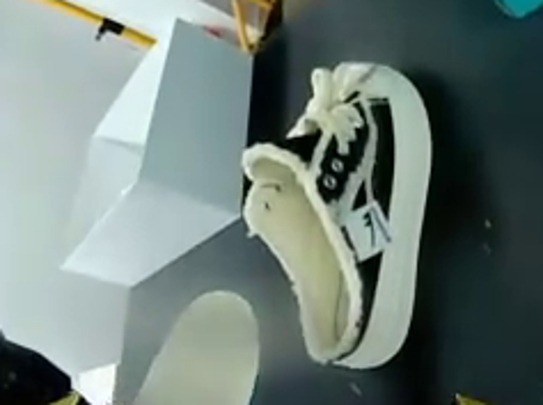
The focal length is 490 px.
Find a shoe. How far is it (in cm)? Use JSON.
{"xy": [337, 193], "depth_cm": 32.7}
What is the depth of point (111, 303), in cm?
170.5
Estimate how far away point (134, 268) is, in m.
0.777
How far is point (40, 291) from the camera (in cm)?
155.9
